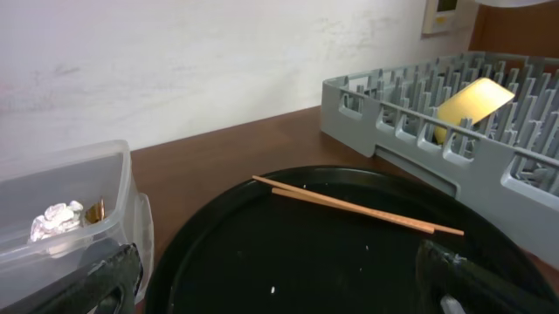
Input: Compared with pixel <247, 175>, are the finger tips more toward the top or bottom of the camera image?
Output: bottom
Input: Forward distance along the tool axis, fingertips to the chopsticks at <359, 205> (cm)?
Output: 24 centimetres
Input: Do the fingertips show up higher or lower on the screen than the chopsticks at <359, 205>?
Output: lower
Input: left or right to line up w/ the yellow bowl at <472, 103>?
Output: right
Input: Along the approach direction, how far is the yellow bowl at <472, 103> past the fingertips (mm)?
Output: 323 millimetres
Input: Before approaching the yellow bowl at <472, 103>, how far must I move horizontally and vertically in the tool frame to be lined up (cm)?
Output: right by 27 centimetres; down by 3 centimetres
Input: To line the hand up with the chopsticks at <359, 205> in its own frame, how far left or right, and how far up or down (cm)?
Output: right by 11 centimetres; down by 15 centimetres
